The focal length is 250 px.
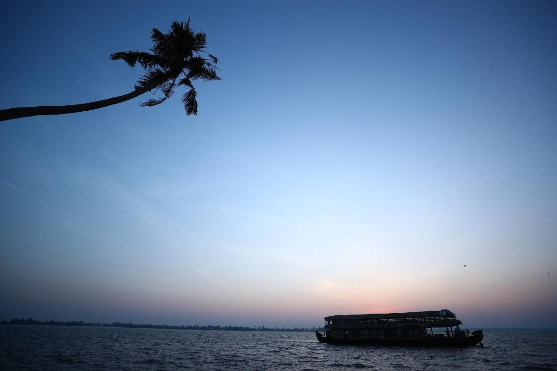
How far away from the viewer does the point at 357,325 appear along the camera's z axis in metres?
56.9

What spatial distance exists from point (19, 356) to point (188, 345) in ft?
140

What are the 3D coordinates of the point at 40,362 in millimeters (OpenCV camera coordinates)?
(-34063, 25306, 35594)

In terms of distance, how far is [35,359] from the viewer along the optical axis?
37.4 m

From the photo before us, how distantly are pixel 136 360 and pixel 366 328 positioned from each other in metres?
45.3

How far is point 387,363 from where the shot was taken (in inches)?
1454

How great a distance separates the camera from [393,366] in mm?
34938

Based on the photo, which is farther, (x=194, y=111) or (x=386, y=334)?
(x=386, y=334)

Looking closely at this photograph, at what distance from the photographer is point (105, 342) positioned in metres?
73.3

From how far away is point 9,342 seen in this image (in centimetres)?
6275

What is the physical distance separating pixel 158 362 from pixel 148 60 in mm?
41474

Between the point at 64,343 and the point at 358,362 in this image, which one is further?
the point at 64,343

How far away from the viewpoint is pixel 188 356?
45.6m

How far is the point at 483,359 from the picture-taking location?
39594mm

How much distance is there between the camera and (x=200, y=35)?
53.9 ft

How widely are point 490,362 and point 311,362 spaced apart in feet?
87.4

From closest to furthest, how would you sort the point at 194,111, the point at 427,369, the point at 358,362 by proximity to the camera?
1. the point at 194,111
2. the point at 427,369
3. the point at 358,362

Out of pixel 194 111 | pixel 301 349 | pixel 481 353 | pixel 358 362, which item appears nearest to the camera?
pixel 194 111

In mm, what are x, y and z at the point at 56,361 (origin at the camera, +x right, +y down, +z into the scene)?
(-32761, 25977, 36719)

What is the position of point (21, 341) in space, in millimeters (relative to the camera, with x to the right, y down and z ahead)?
(-71794, 43452, 69312)

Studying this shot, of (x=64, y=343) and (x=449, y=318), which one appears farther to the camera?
(x=64, y=343)

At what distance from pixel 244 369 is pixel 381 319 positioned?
34.9 meters

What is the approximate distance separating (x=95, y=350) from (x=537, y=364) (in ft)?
260
